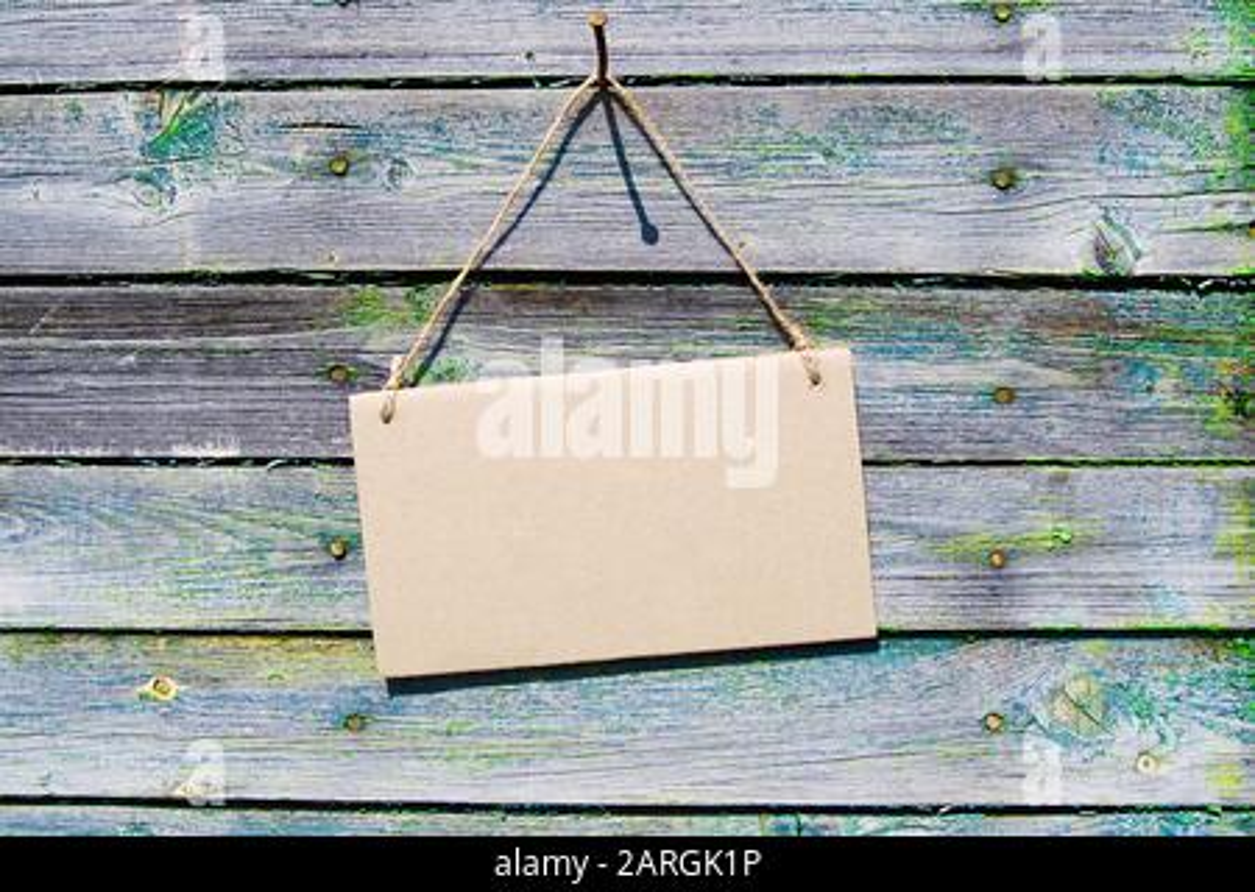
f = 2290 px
Question: How long does the brown cardboard sign at (614, 517) measure from end to end? [feet]
Answer: 1.0

